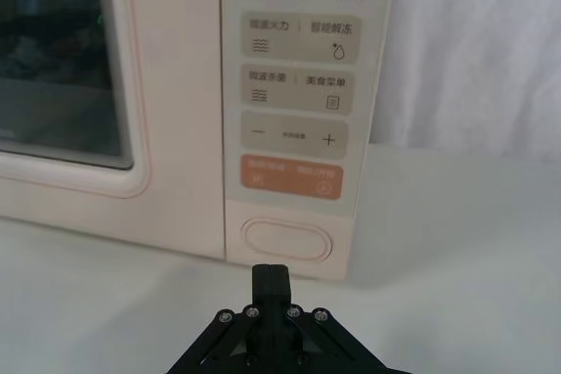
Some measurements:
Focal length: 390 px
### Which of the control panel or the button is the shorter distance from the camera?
Between the control panel and the button, the one closer to the camera is the control panel.

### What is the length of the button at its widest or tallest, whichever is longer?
Based on the photo, the length of the button is estimated at 57 millimeters.

